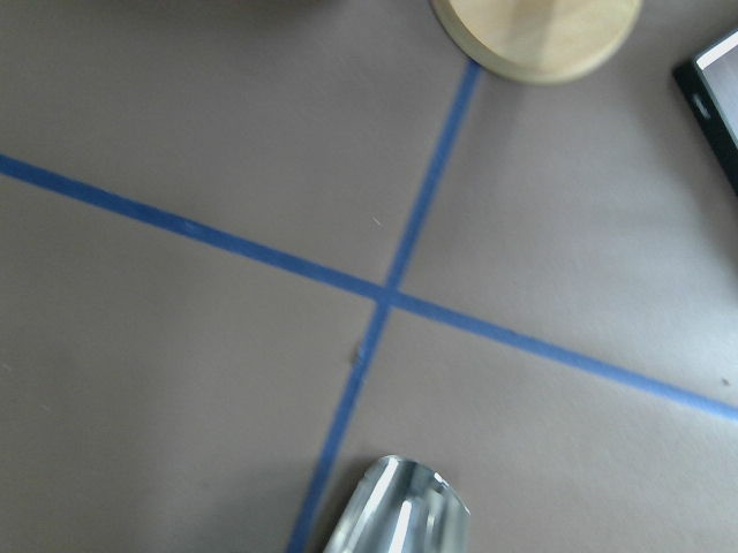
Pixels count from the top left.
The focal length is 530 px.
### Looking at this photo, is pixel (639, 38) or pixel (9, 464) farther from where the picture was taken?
pixel (639, 38)

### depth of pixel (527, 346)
~13.8 inches

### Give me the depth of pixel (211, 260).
~12.0 inches

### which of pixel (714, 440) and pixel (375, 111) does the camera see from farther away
pixel (714, 440)

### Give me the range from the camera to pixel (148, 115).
~11.6 inches

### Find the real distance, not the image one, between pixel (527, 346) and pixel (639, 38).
~8.8 inches

